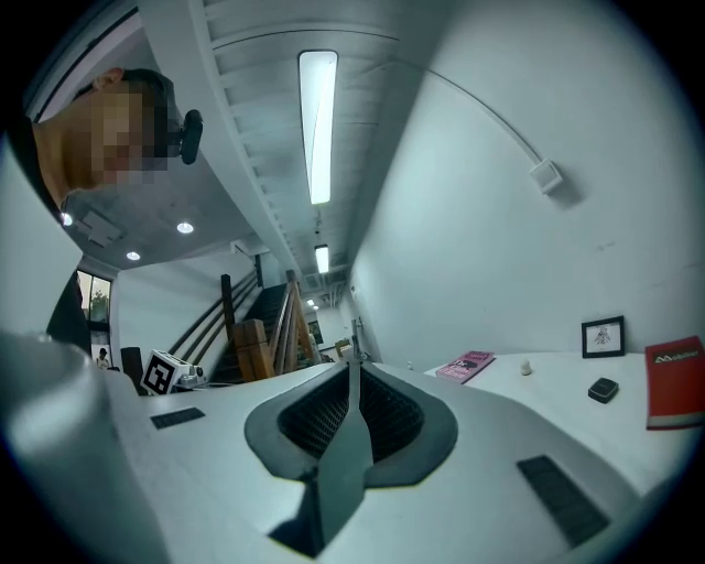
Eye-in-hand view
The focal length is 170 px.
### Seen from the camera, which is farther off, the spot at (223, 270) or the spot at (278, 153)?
The spot at (223, 270).

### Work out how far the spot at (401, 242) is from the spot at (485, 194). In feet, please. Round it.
Approximately 3 ft.

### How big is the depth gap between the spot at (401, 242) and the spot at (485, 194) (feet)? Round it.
Approximately 3 ft.

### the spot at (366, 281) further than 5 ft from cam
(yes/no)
Yes.

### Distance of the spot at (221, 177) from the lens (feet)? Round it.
Approximately 3 ft.

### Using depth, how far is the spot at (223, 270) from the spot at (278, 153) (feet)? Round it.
Approximately 10 ft.

